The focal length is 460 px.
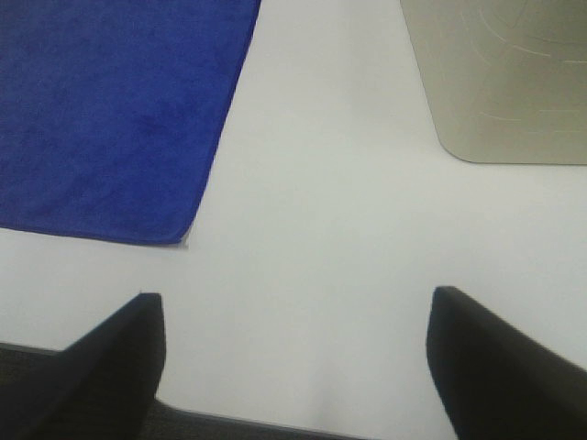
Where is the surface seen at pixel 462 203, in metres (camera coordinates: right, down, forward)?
(0.151, -0.001, 0.410)

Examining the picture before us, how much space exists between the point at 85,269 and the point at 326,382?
0.20m

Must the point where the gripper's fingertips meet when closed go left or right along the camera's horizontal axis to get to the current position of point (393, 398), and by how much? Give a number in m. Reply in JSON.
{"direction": "right", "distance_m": 0.068}

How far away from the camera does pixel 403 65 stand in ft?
1.66

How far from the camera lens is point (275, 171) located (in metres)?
0.42

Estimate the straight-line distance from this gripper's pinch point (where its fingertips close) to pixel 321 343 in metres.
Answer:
0.23

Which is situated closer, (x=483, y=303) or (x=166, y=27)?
(x=483, y=303)

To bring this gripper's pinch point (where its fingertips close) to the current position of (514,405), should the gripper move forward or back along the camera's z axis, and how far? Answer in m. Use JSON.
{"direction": "back", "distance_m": 0.040}

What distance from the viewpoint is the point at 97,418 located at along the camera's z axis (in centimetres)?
8.3

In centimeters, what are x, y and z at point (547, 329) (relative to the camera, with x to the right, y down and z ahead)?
(19.2, 9.5, 35.1)

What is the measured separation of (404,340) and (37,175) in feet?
1.09

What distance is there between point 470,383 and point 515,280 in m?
0.31

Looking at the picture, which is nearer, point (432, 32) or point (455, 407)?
point (455, 407)

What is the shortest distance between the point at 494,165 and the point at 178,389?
0.34 meters

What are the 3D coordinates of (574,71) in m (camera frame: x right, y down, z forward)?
(0.197, -0.093, 0.324)

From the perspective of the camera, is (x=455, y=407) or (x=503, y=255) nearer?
(x=455, y=407)

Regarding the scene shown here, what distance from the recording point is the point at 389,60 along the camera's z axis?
50.8 centimetres

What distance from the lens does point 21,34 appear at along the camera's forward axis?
19.25 inches

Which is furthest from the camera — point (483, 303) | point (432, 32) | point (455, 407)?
point (432, 32)

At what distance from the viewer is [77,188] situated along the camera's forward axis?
392mm

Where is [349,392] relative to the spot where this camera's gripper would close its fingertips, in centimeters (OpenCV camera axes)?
(3.9, 9.9, 19.8)

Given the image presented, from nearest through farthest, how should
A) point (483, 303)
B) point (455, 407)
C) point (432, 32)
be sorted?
point (455, 407) → point (483, 303) → point (432, 32)

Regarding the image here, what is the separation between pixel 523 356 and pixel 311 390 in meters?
0.26

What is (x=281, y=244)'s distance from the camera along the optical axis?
378mm

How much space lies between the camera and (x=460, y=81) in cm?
38.1

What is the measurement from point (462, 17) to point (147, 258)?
0.31 meters

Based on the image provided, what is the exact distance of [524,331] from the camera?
0.35 metres
